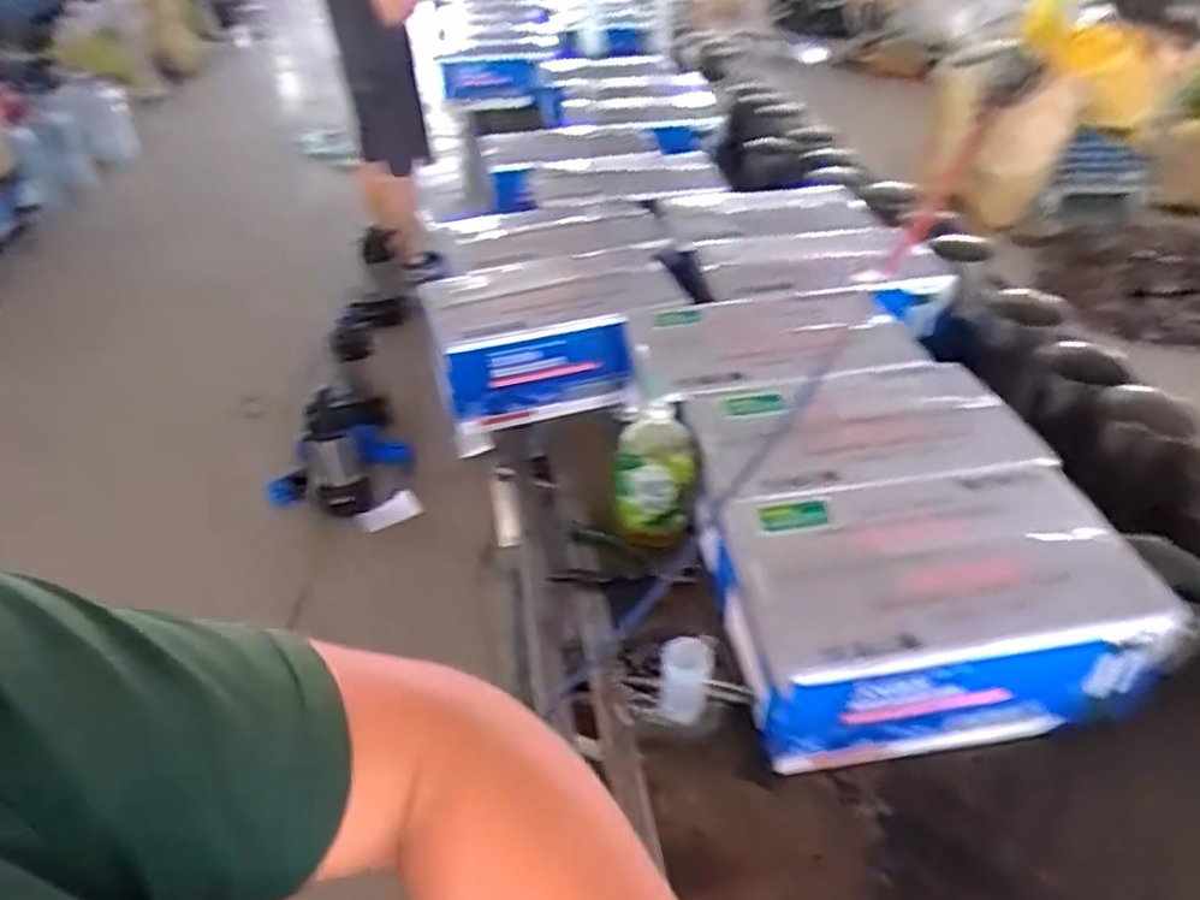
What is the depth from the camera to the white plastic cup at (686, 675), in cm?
84.6
